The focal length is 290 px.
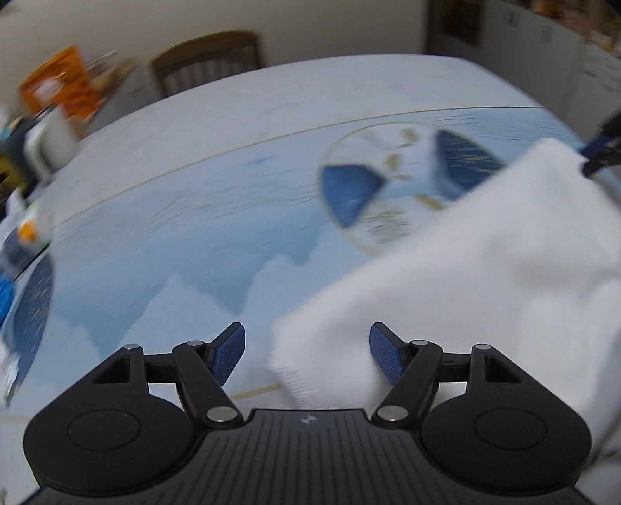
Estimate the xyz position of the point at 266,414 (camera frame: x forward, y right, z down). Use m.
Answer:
(0.061, -0.010, 0.037)

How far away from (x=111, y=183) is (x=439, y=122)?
497 mm

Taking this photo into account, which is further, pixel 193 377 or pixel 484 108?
pixel 484 108

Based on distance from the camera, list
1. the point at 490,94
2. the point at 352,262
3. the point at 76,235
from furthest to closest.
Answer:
the point at 490,94 > the point at 76,235 > the point at 352,262

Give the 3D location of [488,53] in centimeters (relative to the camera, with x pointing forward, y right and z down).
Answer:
(140.2, 131.5, -149.3)

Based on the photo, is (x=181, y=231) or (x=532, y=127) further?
(x=532, y=127)

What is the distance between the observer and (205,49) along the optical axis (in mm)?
833

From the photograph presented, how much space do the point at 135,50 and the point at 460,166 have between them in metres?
1.21

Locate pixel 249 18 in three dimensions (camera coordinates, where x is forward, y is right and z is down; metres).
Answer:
(0.827, -0.233, -0.942)

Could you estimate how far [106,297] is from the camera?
0.23 meters

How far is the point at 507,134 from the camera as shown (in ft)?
1.21

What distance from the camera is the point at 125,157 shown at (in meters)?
0.37

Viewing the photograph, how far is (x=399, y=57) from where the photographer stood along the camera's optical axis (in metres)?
0.57

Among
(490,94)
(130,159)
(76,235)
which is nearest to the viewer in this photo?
(76,235)

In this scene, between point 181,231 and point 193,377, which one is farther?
point 181,231

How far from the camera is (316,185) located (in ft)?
0.97

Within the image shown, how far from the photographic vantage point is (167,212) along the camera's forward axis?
29.0 cm

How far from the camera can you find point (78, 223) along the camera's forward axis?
0.974ft

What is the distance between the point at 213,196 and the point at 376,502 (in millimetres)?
306

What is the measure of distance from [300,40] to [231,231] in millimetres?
1125

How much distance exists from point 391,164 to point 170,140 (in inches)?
12.72

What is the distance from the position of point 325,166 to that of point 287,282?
152mm

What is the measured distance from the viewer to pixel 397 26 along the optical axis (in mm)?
980
